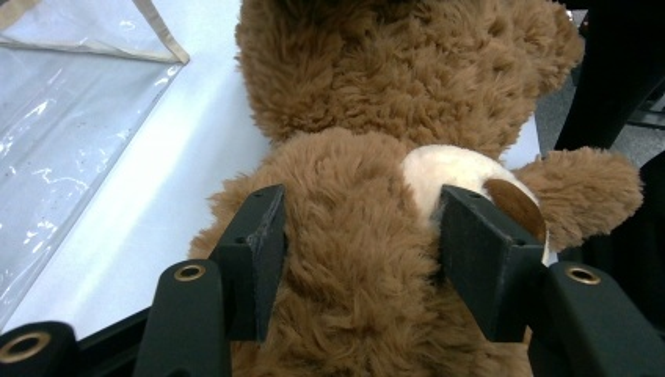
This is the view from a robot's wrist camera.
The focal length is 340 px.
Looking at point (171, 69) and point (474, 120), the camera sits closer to point (474, 120).
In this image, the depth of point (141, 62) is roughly 30.6 cm.
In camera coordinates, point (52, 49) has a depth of 32.0 cm.
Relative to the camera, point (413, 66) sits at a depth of 16.1 cm.
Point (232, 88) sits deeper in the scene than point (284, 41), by 12.0 cm.
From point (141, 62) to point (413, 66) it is 26.3 cm.
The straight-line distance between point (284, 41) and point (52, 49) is 29.3 cm.
